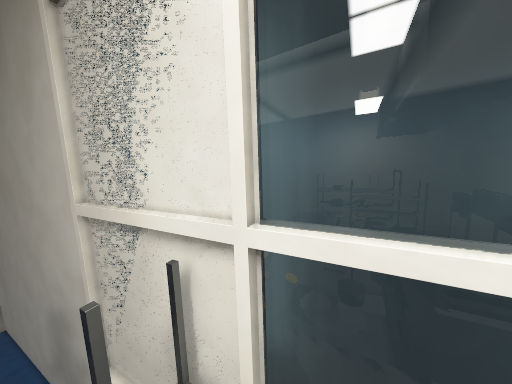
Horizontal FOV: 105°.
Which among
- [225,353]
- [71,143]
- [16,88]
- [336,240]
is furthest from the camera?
[16,88]

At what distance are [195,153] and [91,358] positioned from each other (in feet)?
1.978

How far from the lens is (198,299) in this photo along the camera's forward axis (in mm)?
767

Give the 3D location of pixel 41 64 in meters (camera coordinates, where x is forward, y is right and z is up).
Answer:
(1.117, -1.227, 0.730)

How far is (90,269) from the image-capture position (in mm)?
1119

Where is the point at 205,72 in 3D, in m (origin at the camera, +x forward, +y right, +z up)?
(0.610, -0.158, 0.374)

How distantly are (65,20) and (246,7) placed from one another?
1045 millimetres

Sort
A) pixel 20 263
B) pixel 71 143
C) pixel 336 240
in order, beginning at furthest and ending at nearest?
pixel 20 263, pixel 71 143, pixel 336 240

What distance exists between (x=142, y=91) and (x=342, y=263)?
89.8 cm

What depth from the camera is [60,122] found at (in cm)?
99.7

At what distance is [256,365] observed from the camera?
0.643m

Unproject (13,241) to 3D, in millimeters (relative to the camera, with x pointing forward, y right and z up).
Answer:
(1885, -2341, -478)

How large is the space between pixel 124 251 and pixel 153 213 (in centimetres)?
38.4

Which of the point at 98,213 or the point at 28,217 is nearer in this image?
the point at 98,213

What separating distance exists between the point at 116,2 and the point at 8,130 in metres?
1.612

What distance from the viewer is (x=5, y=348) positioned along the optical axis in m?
2.371

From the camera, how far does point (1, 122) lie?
5.175ft

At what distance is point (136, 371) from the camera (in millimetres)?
1083

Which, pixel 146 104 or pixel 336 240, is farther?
pixel 146 104

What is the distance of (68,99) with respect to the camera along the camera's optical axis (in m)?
1.010

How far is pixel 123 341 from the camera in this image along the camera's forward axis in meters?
1.107

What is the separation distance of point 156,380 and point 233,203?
1.116m

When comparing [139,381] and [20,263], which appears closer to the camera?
[139,381]
